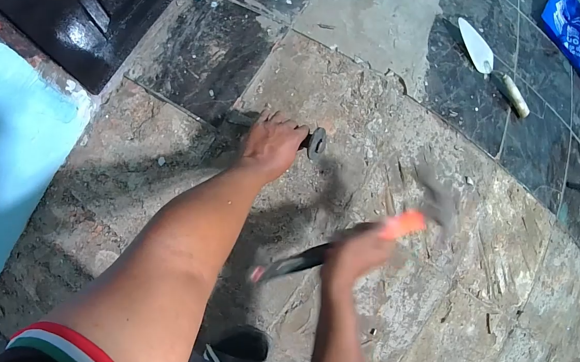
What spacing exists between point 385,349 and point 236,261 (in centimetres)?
38.3

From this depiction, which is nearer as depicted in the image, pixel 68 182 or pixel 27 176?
pixel 27 176

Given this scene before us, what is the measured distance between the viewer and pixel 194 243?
0.273 metres

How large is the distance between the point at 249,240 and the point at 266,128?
22.9 cm

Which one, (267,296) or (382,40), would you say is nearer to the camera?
(267,296)

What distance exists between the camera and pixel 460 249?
651mm

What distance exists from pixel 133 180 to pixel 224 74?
11.94 inches

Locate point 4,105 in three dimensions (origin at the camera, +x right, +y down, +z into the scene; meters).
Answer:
(-0.471, -0.118, 0.365)

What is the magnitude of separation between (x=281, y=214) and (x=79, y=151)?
1.572 feet

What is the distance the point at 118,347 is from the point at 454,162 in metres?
0.725

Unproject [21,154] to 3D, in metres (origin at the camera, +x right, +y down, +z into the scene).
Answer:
(-0.512, -0.039, 0.455)

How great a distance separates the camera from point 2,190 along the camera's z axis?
437 millimetres

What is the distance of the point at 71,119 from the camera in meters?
0.562

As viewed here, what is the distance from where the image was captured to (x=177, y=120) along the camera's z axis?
64.3 cm

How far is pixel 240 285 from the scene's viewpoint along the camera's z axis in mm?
599

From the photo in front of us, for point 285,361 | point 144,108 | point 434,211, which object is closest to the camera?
point 434,211

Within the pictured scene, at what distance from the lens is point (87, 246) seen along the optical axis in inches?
23.32

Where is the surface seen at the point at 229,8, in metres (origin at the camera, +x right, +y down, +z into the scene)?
(-0.133, -0.417, 0.685)

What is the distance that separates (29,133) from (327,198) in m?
0.610

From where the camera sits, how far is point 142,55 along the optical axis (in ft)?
2.151

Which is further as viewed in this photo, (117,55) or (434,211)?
(117,55)

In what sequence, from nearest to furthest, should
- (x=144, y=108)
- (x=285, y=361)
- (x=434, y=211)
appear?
(x=434, y=211) → (x=285, y=361) → (x=144, y=108)

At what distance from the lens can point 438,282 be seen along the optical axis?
0.634 meters
